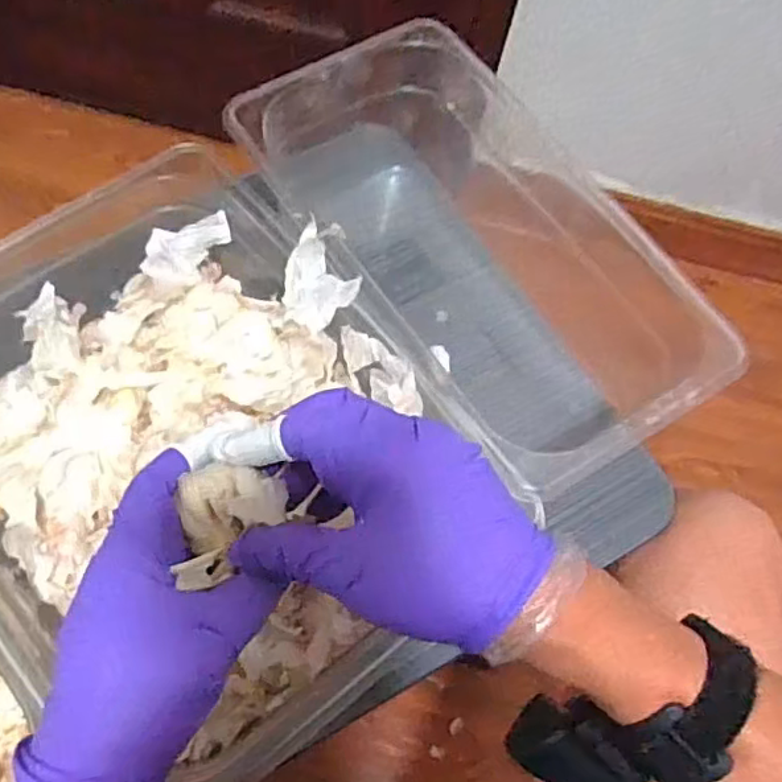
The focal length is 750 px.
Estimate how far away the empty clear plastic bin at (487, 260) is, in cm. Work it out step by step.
Edge pixels: (310, 66), (645, 441)
True size ≈ 33.5 cm
Apparent size = sqrt((645 - 310)^2 + (441 - 66)^2) = 503 px
Depth = focal length * true size / apparent size = 750 * 33.5 / 503 = 50.0 cm
